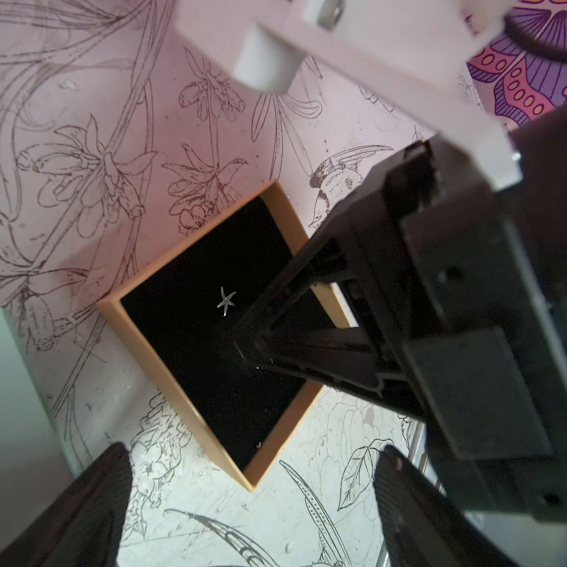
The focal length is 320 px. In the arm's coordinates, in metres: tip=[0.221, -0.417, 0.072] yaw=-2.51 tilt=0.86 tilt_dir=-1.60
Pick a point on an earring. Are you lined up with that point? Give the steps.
Earring: at (226, 301)
Where the gripper would land if it went straight down: (193, 430)
Offset right in the image ≈ 0.017 m
Offset up in the image ≈ 0.050 m
Image right, in the arm's axes = (cos(yaw), sin(yaw)) = (cos(-2.51), sin(-2.51)) = (-0.807, -0.590)
Image up, in the arm's axes = (-sin(yaw), cos(yaw)) = (0.590, -0.807)
Move = offset right · image right + offset up · image up = 0.017 · (-0.807, -0.590) + 0.050 · (0.590, -0.807) = (0.016, -0.050) m
Target = tip + move = (0.221, -0.417) + (0.016, -0.050) = (0.237, -0.467) m
Distance to move = √(0.016² + (-0.050)²) = 0.052 m
Lined up (within 0.02 m)? 0.052 ≥ 0.02, so no
